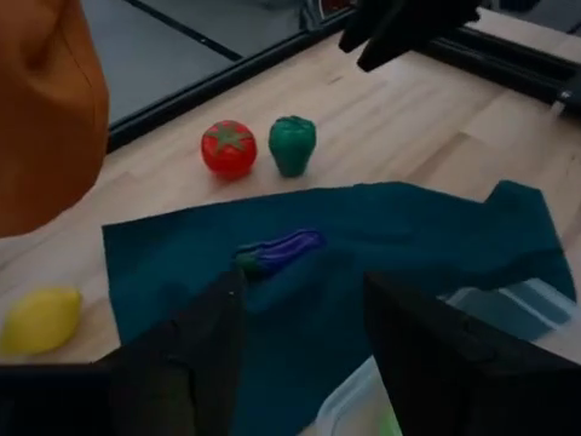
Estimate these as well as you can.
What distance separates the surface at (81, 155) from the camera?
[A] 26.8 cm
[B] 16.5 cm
B
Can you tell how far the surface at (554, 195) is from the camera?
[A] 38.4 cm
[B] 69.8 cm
A
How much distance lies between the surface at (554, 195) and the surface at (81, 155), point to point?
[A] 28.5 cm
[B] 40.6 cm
B
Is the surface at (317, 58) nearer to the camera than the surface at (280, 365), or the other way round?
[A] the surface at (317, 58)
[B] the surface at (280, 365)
B
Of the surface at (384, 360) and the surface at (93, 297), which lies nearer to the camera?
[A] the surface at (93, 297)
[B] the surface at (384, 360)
B
